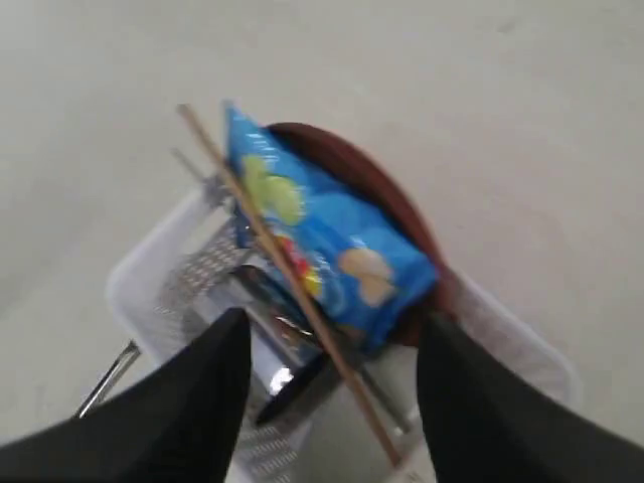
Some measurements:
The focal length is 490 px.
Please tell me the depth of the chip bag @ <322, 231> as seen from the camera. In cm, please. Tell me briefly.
The range from the camera to the chip bag @ <322, 231> is 24.2 cm.
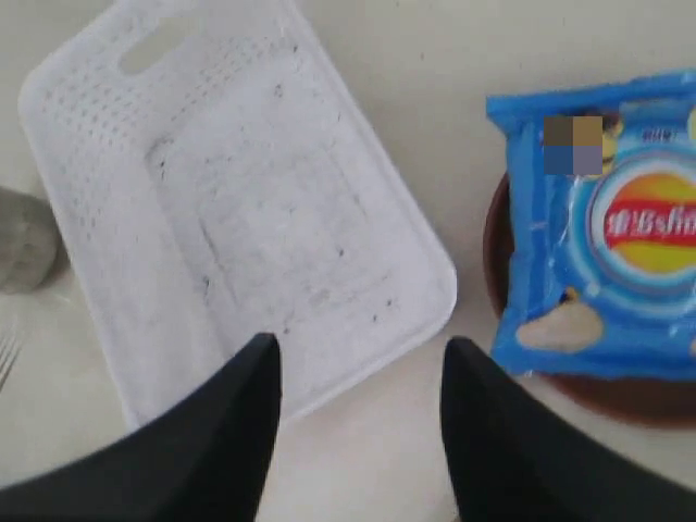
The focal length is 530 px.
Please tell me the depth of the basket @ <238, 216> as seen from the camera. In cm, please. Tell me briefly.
The range from the camera to the basket @ <238, 216> is 32.9 cm.
